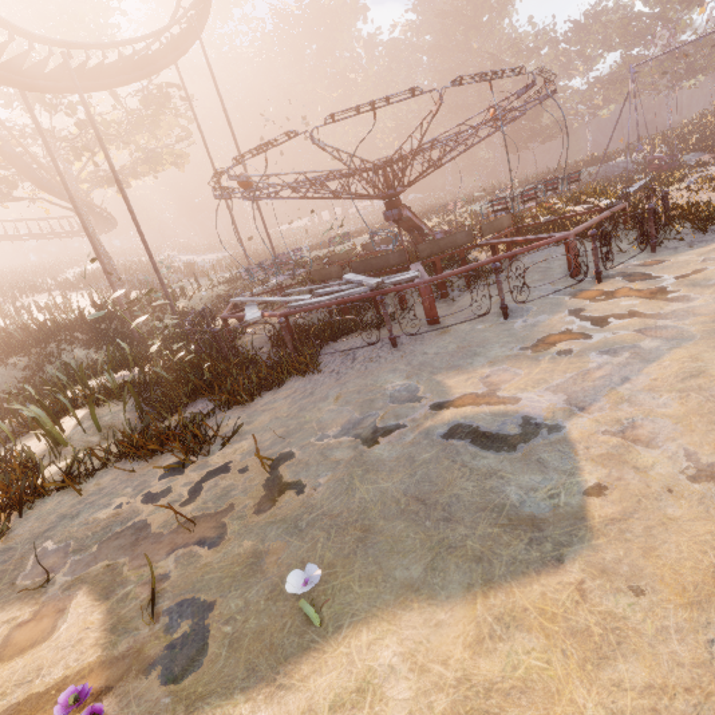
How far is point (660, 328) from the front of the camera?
521 centimetres

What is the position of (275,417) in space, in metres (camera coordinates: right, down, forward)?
(-1.15, 0.83, 6.14)

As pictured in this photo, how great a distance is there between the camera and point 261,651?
270 cm

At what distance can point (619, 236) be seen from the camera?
9.75 meters

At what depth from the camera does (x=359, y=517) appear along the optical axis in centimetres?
359

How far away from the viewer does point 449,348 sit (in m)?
6.74

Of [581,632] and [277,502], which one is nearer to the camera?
[581,632]

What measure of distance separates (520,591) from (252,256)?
4237 cm

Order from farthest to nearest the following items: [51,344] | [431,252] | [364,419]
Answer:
[51,344], [431,252], [364,419]

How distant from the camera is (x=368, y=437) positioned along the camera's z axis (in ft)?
15.9

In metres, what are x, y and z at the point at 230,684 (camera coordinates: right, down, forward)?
(-0.72, 1.87, 2.56)

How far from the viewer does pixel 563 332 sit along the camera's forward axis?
5.97 meters

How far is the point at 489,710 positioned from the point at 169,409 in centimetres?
742

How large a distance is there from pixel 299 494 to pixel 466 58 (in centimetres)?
7826

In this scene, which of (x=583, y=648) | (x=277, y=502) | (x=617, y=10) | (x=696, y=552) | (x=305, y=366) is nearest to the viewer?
(x=583, y=648)

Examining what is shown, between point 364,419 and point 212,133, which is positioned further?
point 212,133

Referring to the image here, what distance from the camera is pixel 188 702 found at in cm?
254

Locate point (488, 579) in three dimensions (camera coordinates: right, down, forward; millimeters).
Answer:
(815, 1372, 2665)

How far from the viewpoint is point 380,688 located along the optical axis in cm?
226

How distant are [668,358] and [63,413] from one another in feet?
38.5

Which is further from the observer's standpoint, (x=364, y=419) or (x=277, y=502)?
(x=364, y=419)

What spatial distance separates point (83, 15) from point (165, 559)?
98.7 feet

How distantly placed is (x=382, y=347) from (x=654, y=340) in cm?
418
